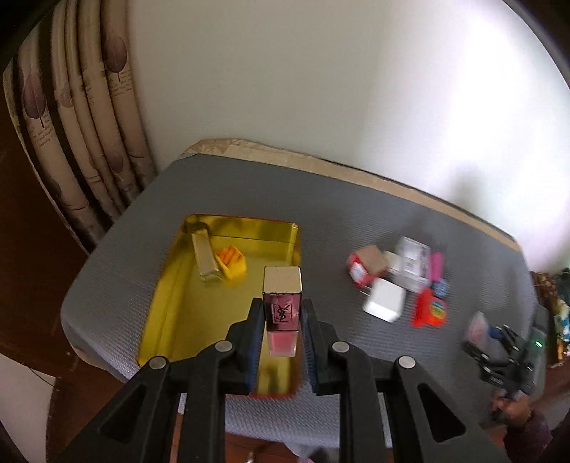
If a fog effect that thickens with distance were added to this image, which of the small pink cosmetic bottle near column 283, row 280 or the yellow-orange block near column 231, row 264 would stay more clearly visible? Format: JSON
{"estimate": "the small pink cosmetic bottle"}

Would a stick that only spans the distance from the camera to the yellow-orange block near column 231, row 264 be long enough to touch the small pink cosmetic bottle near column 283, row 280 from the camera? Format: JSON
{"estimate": "yes"}

